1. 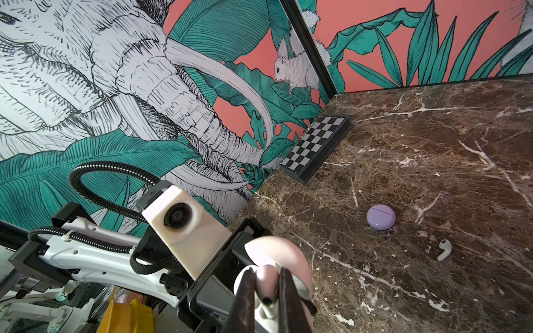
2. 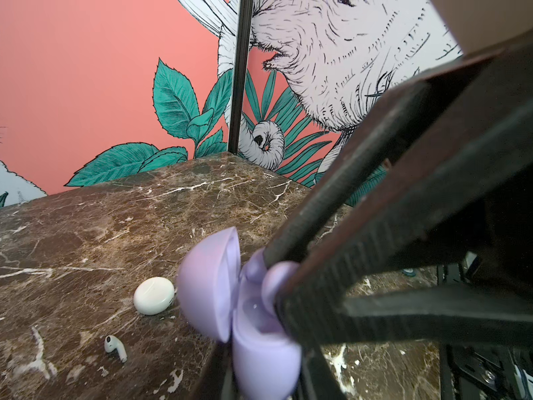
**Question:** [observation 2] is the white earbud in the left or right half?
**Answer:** Left.

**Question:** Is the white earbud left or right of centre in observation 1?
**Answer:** Right.

